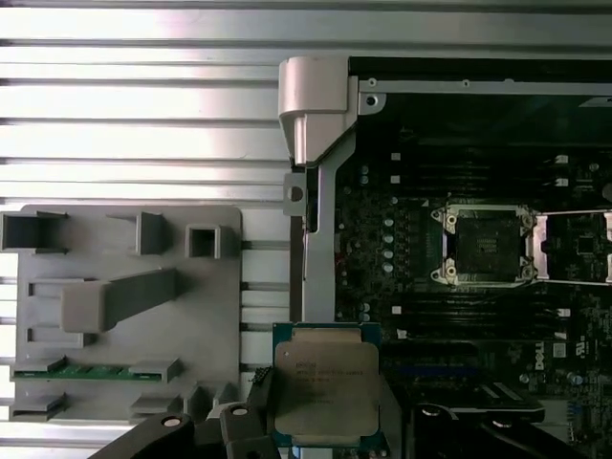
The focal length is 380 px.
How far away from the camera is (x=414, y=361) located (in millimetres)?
344

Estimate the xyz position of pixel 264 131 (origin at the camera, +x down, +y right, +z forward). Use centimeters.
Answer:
(-10.0, -3.9, 37.3)

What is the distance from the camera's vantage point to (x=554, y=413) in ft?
1.111

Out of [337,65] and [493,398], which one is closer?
[337,65]

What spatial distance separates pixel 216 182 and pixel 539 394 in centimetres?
36.2

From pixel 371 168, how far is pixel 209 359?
0.236 m

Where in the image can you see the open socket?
(483, 244)

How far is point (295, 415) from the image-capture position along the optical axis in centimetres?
15.4

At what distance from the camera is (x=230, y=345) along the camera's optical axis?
364mm

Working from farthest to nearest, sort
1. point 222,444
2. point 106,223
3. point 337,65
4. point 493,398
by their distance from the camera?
1. point 106,223
2. point 493,398
3. point 337,65
4. point 222,444

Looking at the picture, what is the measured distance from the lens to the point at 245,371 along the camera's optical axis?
370mm

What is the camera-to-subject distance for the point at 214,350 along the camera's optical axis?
0.363 meters

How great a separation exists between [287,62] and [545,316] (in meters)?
0.313

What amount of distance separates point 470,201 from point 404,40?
0.172 metres

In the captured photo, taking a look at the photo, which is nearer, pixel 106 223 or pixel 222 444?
pixel 222 444

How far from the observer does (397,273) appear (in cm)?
34.7

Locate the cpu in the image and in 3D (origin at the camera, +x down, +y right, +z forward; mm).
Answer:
(327,387), at (63, 10, 155)

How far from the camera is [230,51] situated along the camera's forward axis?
1.230 feet

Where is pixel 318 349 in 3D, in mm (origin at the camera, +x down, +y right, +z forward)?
(48, 6, 156)
